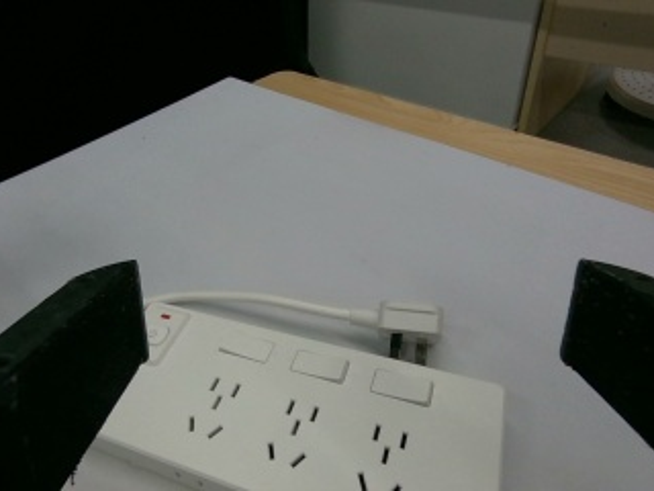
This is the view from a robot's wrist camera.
which is nearer, the plug at pixel x=403, y=318 or the spot at pixel x=39, y=201
a. the spot at pixel x=39, y=201 b. the plug at pixel x=403, y=318
b
From this vantage point, how far off is the spot at pixel x=569, y=395?
a. 0.514 m b. 0.240 m
b
does the spot at pixel x=452, y=35 sit further than 0.7 m away from the lens
a. No b. Yes
b
Which object has the greater depth, the spot at pixel x=293, y=344 or the spot at pixel x=84, y=262?
a. the spot at pixel x=84, y=262 b. the spot at pixel x=293, y=344
a
which is nearer, the spot at pixel x=313, y=334 or the spot at pixel x=458, y=402
a. the spot at pixel x=458, y=402 b. the spot at pixel x=313, y=334
a
